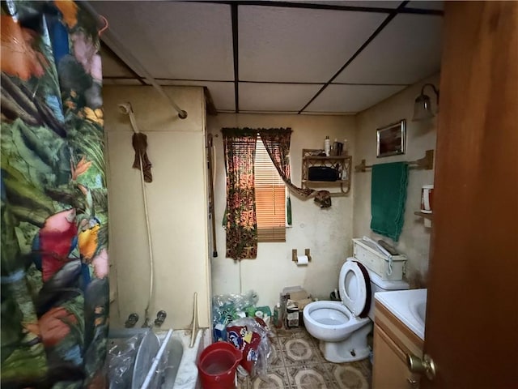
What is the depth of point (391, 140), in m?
1.868
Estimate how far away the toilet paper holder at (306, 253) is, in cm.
248.4
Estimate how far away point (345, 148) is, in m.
2.425
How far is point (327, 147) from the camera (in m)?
2.320
